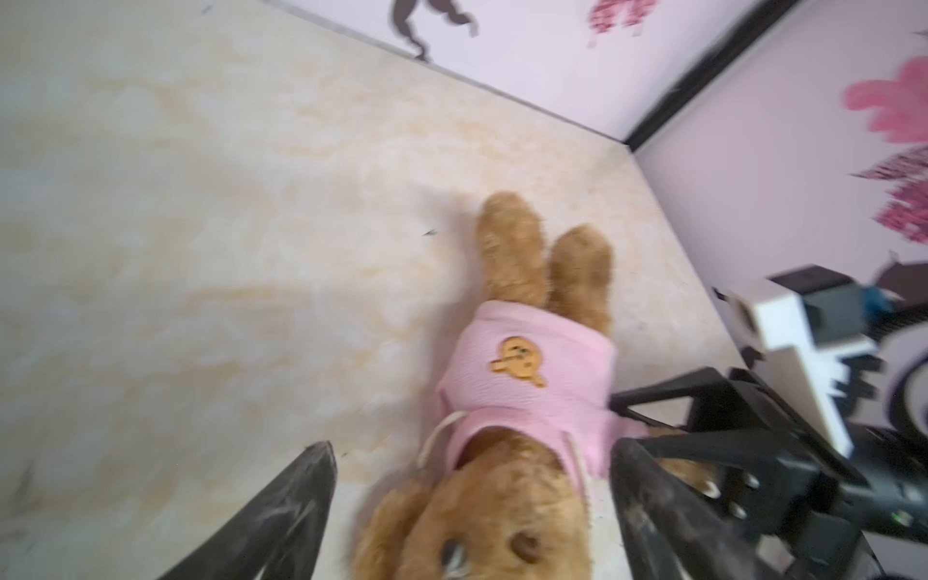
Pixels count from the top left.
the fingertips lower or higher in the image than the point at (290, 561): Higher.
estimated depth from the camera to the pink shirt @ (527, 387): 22.0 cm.
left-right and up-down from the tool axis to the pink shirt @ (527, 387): 4.2 cm to the right and 7.4 cm down.
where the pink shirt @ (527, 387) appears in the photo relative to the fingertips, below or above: Above.
